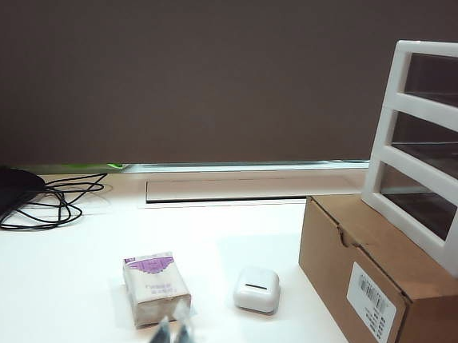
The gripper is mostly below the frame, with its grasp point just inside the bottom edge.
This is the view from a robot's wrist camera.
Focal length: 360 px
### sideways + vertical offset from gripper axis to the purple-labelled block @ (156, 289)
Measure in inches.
Shift 1.6 inches left and 6.4 inches down.

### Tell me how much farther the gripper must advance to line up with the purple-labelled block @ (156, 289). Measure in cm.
Something like 18.7 centimeters.

